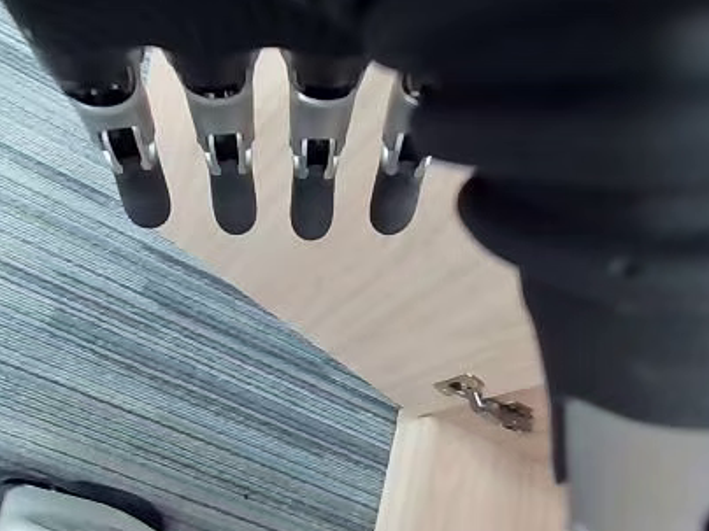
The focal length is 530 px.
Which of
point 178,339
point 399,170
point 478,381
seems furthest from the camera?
point 178,339

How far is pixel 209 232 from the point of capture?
541mm

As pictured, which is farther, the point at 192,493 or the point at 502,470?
the point at 502,470

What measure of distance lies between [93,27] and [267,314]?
60.9cm

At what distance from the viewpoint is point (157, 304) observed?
23.88 inches

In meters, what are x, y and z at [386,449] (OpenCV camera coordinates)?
(0.042, 0.236, 0.672)

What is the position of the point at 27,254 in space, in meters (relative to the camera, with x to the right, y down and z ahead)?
(-0.362, -0.013, 0.560)

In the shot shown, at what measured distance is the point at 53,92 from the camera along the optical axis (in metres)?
0.654

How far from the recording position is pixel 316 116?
0.459ft

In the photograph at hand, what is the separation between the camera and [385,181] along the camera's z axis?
15.3cm

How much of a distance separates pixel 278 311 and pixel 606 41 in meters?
0.572

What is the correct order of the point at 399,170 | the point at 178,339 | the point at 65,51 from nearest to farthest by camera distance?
the point at 65,51 → the point at 399,170 → the point at 178,339

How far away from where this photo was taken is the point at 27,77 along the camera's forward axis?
2.116 feet

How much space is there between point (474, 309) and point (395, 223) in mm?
312

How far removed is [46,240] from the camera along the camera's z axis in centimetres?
57.6

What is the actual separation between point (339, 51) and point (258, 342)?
23.33 inches

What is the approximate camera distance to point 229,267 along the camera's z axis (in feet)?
1.895

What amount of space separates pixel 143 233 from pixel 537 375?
18.32 inches

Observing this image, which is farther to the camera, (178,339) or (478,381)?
(178,339)

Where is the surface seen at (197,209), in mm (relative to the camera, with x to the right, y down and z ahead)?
(-155, -56, 519)

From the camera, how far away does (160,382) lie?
572mm

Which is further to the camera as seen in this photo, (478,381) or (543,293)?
(478,381)

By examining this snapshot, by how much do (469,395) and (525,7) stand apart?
1.787ft
